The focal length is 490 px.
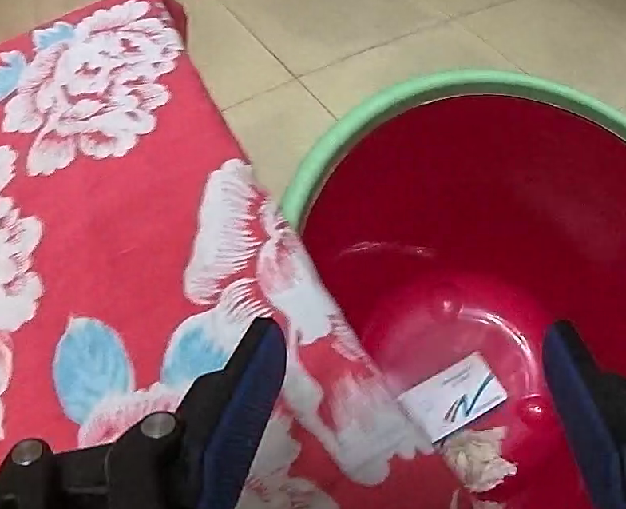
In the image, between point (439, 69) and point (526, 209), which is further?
point (439, 69)

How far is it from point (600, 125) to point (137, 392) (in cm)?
26.5

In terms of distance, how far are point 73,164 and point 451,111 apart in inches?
7.75

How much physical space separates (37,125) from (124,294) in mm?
116

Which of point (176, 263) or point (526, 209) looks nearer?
point (176, 263)

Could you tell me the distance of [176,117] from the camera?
22.2cm

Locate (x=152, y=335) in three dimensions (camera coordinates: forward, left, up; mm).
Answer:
(168, 58, -29)

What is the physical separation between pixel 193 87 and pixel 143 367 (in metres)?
0.14

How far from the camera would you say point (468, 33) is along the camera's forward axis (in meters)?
1.17

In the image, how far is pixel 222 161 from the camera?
8.17 inches

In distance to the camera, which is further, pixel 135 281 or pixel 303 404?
pixel 135 281

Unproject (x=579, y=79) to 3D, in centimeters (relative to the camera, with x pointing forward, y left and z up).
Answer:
(108.4, -68.3, 45.4)

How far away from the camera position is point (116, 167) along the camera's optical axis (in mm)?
207

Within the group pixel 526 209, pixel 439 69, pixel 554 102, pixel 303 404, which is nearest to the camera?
pixel 303 404

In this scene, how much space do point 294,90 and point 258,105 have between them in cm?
9.0

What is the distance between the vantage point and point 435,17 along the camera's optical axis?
3.928 ft

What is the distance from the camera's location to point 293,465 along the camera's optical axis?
0.480ft

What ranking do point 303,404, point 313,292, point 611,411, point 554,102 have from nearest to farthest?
1. point 611,411
2. point 303,404
3. point 313,292
4. point 554,102

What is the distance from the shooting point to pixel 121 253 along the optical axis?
18.5cm

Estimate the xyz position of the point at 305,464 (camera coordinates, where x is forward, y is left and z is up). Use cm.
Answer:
(14.6, 0.5, -6.6)

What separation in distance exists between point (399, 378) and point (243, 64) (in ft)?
2.97

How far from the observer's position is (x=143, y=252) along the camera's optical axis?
185 mm

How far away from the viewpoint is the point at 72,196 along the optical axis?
19.9 centimetres
